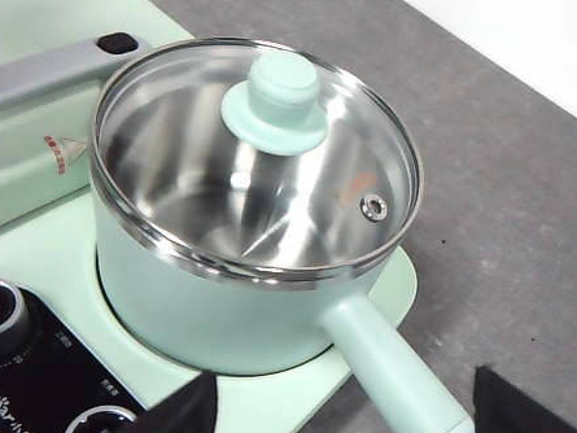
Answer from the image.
What's the remaining forward stroke to the side handle at (398, 377)? Round it. -> Depth-wise, along the approach, the side handle at (398, 377) lies in front of the fingers by 11 cm.
Estimate how far from the lens the lid at (259, 153) is. Round it. -> The depth of the lid at (259, 153) is 26 cm.
Before approaching the lid at (259, 153), how far must I move horizontally and vertically to be lined up? Round it. -> Before approaching the lid at (259, 153), the arm must first move 4 cm left and 2 cm up.
In order to align with the side handle at (398, 377), should the arm translate left or right? -> To grasp the side handle at (398, 377), the jaws have to slide right.
